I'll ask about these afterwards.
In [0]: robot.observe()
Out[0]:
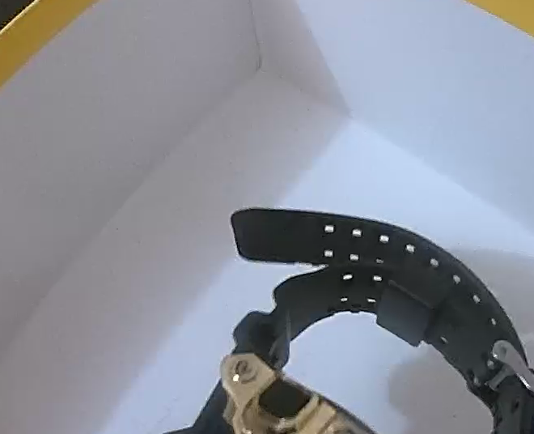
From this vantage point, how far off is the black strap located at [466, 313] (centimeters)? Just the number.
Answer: 10.5
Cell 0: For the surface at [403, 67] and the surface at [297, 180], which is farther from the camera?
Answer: surface at [297, 180]
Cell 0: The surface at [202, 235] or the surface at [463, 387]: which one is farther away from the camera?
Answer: surface at [202, 235]
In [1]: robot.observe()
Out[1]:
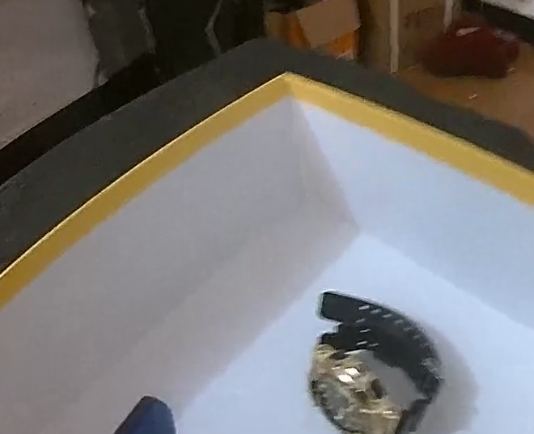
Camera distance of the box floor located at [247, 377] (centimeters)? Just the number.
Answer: 27.3
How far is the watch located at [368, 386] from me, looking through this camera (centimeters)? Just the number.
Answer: 20.8
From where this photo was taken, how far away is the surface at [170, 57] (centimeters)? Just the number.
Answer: 103.4
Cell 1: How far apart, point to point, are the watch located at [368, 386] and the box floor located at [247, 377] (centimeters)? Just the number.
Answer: 8.7
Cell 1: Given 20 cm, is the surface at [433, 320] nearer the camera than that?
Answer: no
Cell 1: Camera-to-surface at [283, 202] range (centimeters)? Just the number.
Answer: 34.4
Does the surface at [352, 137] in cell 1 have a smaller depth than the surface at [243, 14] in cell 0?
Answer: no
